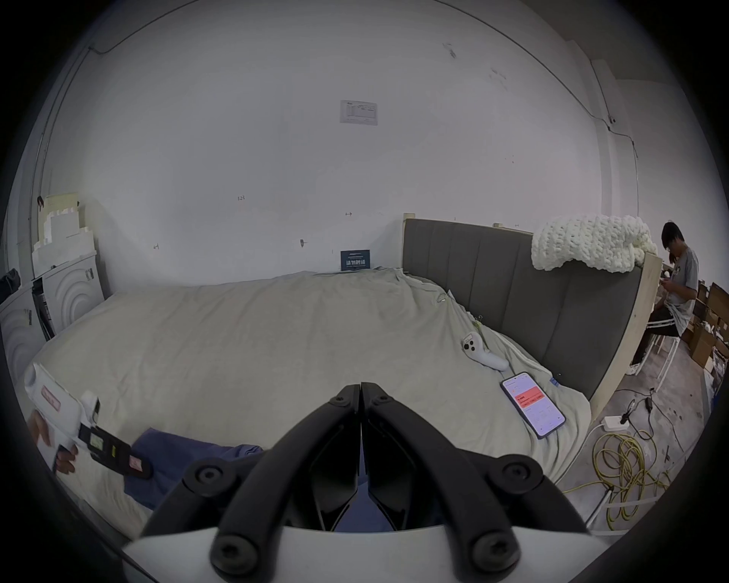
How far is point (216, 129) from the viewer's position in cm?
79.3

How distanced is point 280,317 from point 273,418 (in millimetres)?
397

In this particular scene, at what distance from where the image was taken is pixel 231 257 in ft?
3.545

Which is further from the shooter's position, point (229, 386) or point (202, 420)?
point (229, 386)

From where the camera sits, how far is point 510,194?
54.94 inches

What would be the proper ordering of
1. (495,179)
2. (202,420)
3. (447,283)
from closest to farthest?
(202,420) < (447,283) < (495,179)

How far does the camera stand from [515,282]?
1.544 feet

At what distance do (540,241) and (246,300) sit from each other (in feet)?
3.137

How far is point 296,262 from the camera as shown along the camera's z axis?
119.6cm

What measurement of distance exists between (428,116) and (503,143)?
0.722 m

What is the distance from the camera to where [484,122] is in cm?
113.6

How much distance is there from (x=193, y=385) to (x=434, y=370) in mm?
548

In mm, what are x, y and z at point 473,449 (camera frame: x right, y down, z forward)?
(176, 257, 260)

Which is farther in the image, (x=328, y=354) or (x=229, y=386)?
(x=328, y=354)

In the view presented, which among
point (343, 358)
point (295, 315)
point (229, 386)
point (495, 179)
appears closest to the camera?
point (229, 386)

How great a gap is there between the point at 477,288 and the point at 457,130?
4.103 ft

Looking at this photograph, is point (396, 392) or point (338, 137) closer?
point (396, 392)

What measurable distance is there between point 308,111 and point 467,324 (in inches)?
51.55

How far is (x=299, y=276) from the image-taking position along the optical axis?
112.3 cm

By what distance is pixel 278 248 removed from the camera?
1141 mm

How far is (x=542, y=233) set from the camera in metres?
0.309

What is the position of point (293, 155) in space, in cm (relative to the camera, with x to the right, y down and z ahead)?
(-39.0, -74.6, 98.6)

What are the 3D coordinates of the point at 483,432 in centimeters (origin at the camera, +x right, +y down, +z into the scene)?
(20.7, 24.5, 28.6)
